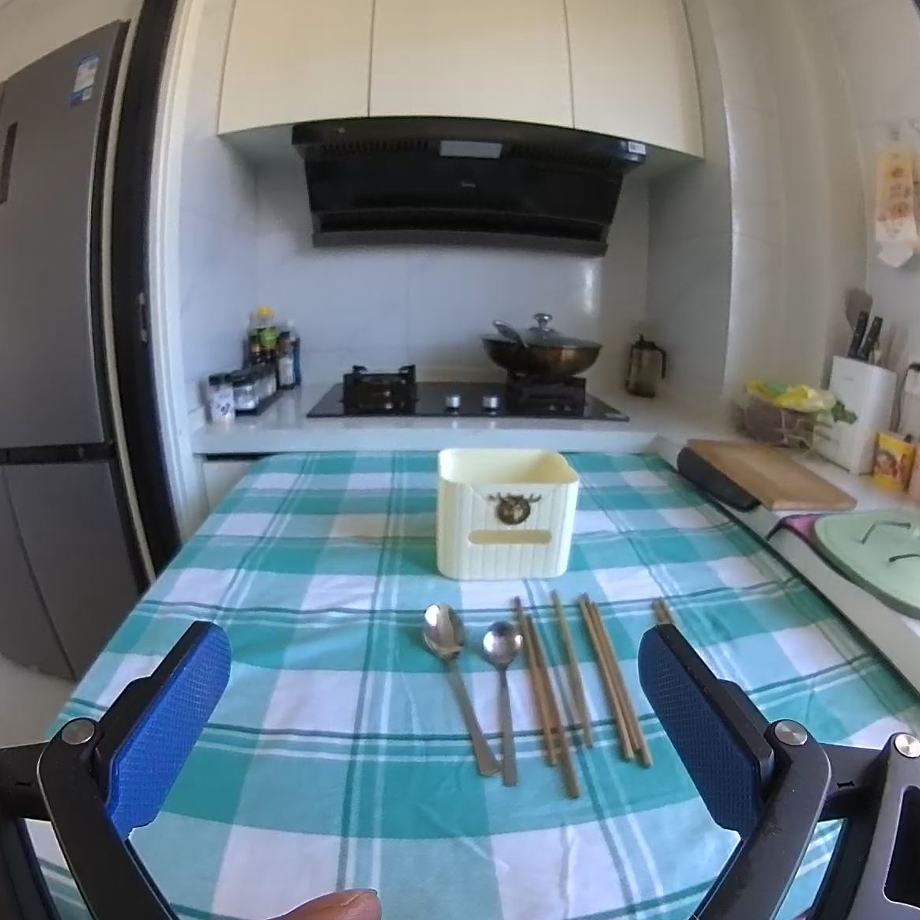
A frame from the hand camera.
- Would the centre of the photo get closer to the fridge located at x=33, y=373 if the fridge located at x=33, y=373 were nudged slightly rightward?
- yes
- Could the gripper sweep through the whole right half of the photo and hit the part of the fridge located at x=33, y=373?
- no
